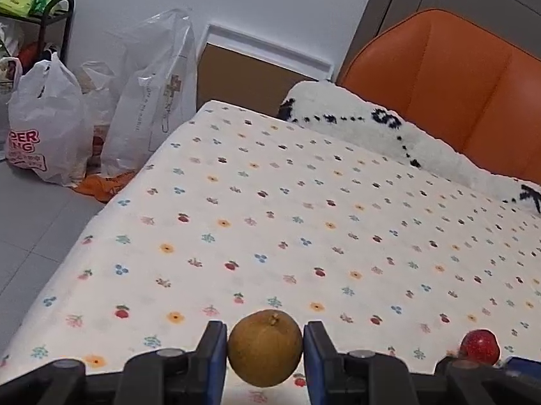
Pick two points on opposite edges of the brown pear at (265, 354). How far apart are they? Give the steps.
True size: about 2.5 cm
Opposite edges: (265, 310), (265, 387)
Size in the image = 387 - 310 = 77 px
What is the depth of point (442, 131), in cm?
80.5
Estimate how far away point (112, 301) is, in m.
0.216
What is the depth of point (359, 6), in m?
1.488
